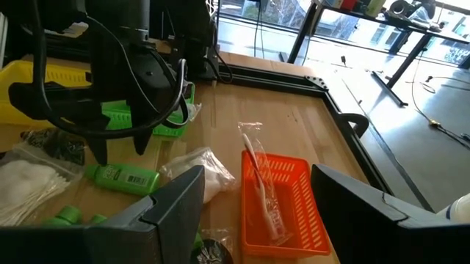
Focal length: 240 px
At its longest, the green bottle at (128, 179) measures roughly ten centimetres.
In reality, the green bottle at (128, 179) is four centimetres wide.
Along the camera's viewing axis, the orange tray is forty centimetres out.
